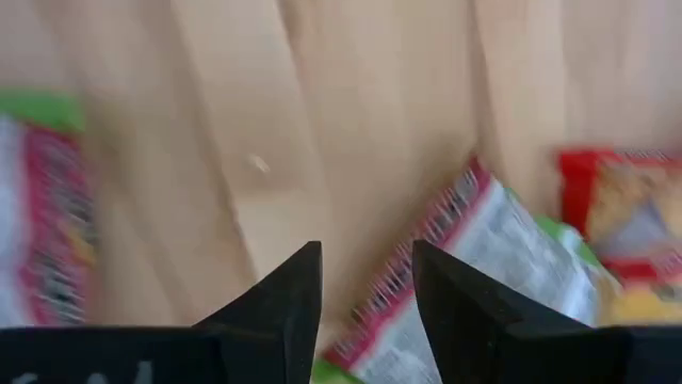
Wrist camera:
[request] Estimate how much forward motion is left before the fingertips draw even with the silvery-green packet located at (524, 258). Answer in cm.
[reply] About 4.9 centimeters along the axis.
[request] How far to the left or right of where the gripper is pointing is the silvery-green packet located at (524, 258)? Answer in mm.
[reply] 80 millimeters to the right or so.
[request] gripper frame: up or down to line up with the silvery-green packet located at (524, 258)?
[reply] Go down.
